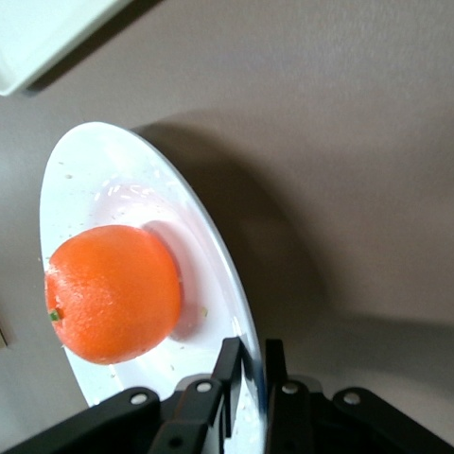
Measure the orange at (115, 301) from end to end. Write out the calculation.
Physical size ~ 6.8 cm
Opposite edges: (93, 228), (133, 357)
Apparent size = sqrt((133 - 93)**2 + (357 - 228)**2) = 135 px
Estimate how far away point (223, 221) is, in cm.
19.3
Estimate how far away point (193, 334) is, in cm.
21.0
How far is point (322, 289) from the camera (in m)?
0.172
